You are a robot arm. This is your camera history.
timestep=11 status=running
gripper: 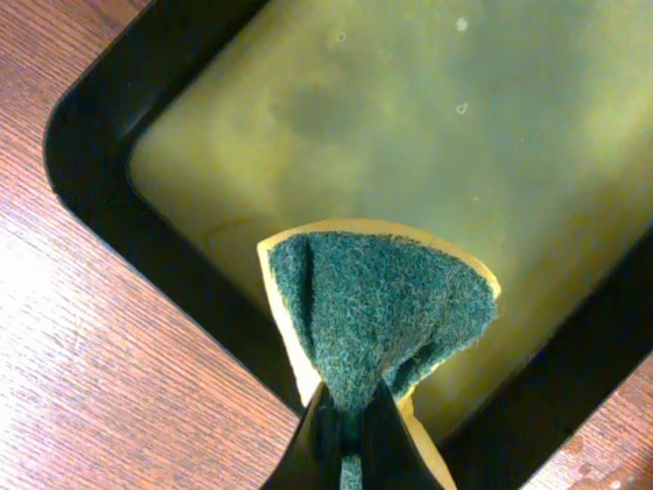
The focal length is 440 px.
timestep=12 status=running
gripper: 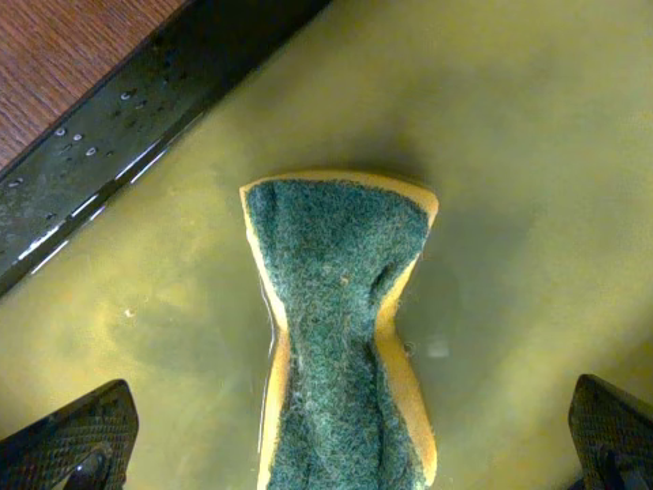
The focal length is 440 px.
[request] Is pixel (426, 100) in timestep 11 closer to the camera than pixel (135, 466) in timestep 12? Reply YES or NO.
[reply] NO
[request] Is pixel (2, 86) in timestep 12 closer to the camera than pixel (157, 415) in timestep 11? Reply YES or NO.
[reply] YES
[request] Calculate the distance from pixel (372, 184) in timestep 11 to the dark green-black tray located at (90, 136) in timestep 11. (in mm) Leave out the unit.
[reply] 99
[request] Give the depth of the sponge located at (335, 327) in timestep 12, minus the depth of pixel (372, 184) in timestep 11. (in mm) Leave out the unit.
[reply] -56
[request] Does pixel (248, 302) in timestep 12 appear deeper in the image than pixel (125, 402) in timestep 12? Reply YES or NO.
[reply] YES
